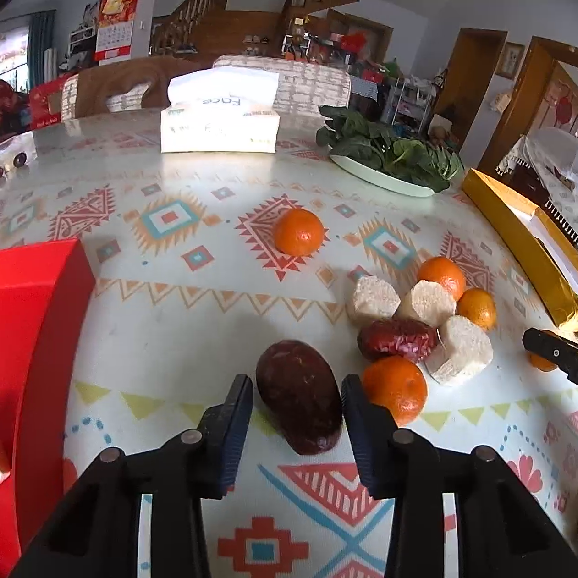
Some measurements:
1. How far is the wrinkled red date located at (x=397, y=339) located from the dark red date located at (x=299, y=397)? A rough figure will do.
60 mm
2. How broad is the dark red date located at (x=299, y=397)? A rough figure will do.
30 mm
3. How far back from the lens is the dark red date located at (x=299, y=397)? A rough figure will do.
105 mm
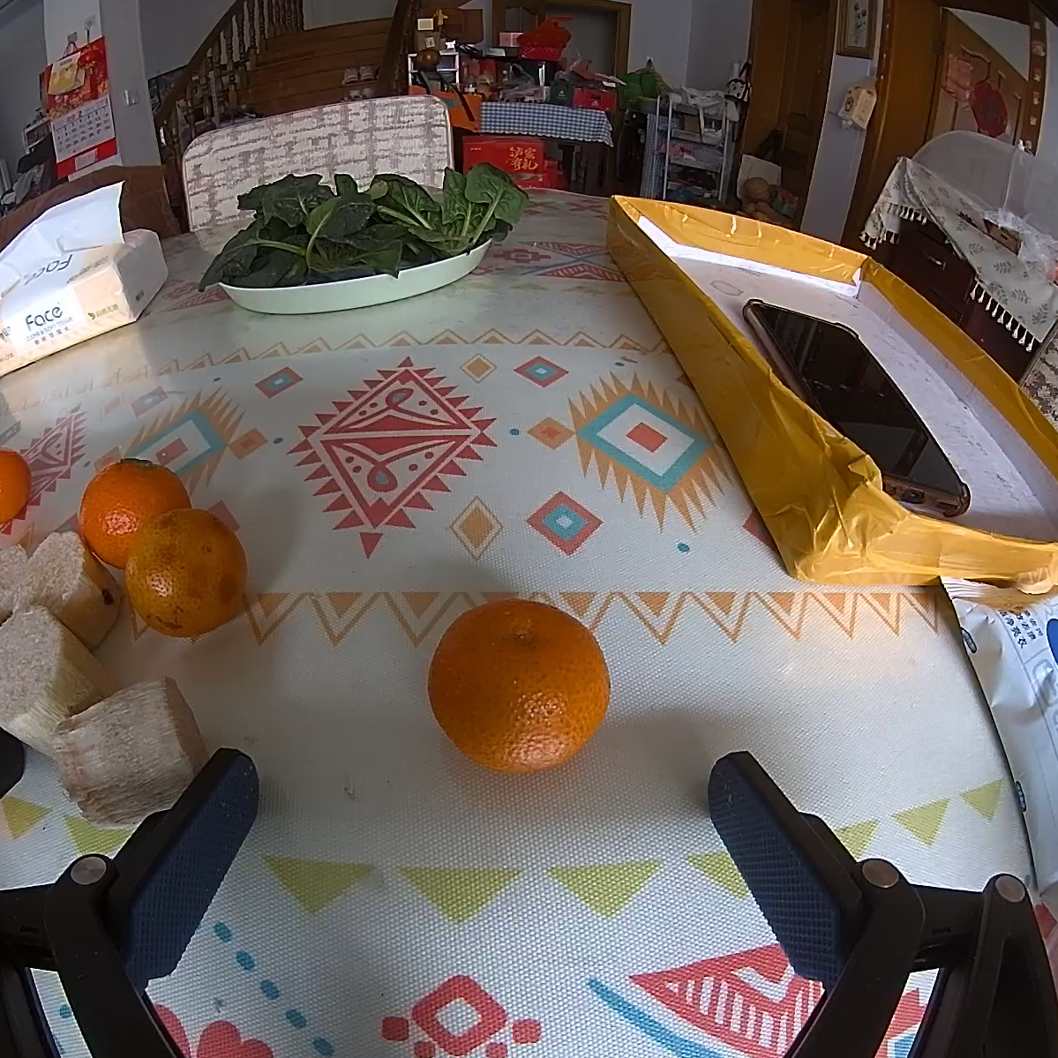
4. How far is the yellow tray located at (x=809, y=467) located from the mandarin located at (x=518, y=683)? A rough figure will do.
105 mm
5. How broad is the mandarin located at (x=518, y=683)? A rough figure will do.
35 mm
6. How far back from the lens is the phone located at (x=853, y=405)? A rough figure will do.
188 mm
